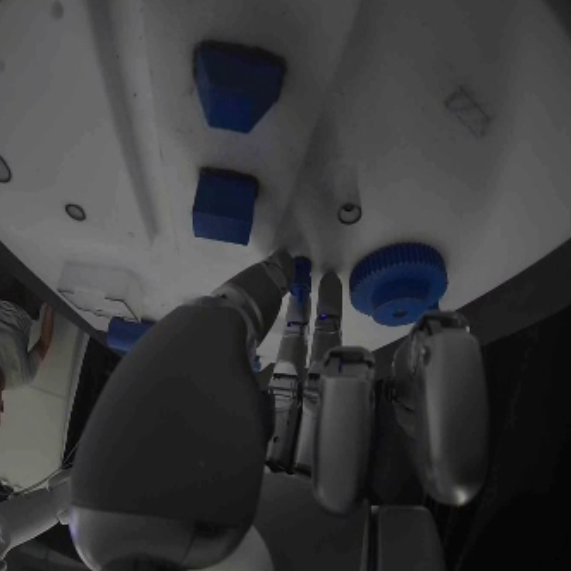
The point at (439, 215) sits 10.3 centimetres from the camera.
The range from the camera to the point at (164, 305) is 20.7 centimetres.
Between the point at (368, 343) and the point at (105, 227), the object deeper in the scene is the point at (368, 343).
